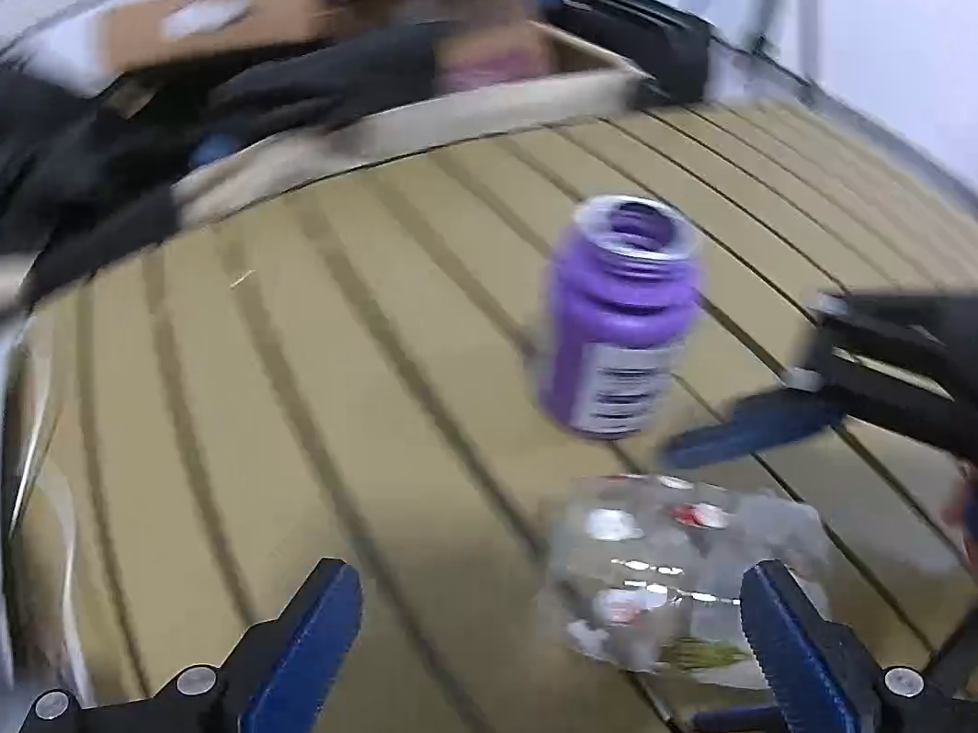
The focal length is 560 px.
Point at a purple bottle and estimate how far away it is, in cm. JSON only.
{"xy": [626, 278], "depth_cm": 19.1}
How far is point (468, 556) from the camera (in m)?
0.221
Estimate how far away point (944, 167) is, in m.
1.280
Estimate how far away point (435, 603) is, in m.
0.208
